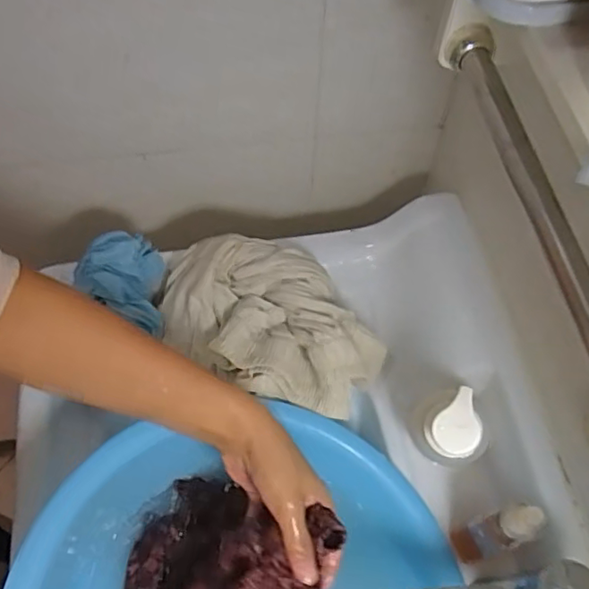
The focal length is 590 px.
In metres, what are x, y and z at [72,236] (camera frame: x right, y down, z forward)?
(-0.285, -0.073, 0.751)

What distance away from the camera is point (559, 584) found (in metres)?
0.379

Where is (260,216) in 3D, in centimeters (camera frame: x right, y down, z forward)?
(-4.7, -10.2, 78.5)

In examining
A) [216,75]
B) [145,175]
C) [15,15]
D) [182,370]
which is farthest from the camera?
[145,175]

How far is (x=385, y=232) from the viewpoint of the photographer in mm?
678

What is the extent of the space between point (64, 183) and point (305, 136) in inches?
11.42

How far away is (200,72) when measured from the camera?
60.4cm

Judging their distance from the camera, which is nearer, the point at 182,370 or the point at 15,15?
the point at 182,370

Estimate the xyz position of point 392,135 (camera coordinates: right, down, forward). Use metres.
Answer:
(0.110, -0.179, 0.688)

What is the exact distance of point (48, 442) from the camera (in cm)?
54.7

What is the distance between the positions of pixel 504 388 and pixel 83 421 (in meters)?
0.403

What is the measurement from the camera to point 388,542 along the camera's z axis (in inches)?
21.13

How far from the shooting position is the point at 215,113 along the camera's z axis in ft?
2.121

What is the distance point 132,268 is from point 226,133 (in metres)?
0.190

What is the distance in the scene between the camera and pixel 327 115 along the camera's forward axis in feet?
2.152

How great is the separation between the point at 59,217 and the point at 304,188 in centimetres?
30.8

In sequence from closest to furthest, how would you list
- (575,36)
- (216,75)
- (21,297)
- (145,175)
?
(575,36) → (21,297) → (216,75) → (145,175)

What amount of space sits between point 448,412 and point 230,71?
397mm

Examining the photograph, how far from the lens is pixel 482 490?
54.9 centimetres

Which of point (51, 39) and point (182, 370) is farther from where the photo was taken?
point (51, 39)

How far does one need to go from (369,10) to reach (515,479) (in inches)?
17.55

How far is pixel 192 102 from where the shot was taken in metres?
0.633

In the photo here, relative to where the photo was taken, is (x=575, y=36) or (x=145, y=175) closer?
(x=575, y=36)
